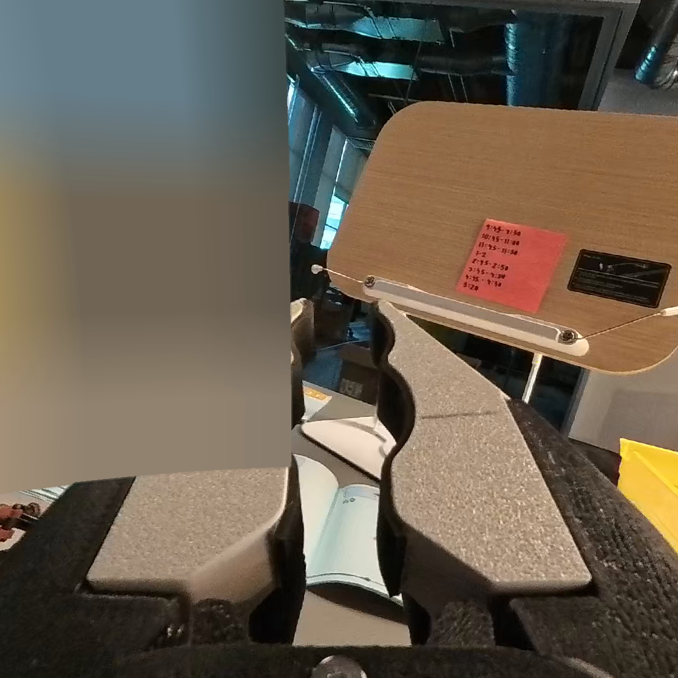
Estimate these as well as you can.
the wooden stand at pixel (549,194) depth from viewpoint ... 46cm.
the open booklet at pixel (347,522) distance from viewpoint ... 33cm.
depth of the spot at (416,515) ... 7cm.
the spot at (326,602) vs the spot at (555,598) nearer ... The spot at (555,598).
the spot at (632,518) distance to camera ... 7cm.
